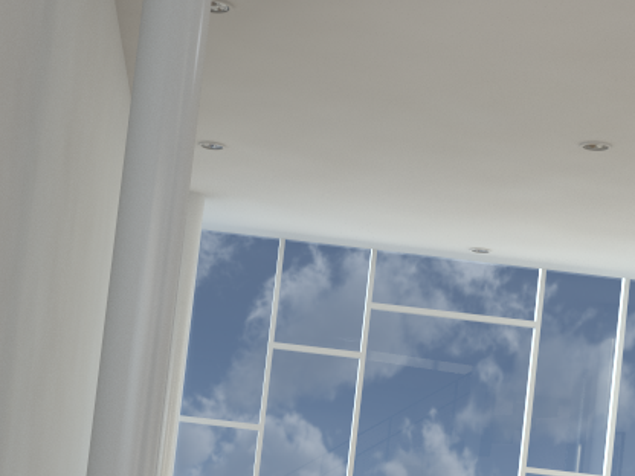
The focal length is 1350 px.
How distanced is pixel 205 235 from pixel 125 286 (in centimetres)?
525

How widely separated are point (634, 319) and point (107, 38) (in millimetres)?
4842

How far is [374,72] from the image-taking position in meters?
4.79

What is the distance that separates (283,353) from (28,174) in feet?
17.1

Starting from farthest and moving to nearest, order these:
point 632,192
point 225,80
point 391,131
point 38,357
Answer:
point 632,192, point 391,131, point 225,80, point 38,357

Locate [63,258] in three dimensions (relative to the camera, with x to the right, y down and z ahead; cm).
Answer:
(-68, 5, 362)

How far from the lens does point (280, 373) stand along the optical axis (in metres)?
7.95

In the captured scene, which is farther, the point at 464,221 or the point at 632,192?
the point at 464,221

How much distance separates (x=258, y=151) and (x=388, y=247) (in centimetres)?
212

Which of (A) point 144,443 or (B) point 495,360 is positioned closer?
(A) point 144,443

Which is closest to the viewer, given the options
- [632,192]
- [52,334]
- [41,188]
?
[41,188]

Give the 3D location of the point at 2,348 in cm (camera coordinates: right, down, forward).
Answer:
(-64, 22, 270)

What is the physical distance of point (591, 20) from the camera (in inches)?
162

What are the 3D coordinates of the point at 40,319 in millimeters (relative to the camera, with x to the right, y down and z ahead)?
(-674, 196, 3261)

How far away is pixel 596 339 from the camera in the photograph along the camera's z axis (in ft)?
26.8

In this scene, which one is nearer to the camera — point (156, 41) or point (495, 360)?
point (156, 41)

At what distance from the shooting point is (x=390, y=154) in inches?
231

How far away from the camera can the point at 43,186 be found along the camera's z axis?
3083 mm

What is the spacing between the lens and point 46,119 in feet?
9.93

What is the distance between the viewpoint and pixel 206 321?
26.1ft

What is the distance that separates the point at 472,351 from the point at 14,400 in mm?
5379

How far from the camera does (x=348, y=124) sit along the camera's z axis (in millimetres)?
5469

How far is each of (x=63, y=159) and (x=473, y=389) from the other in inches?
197
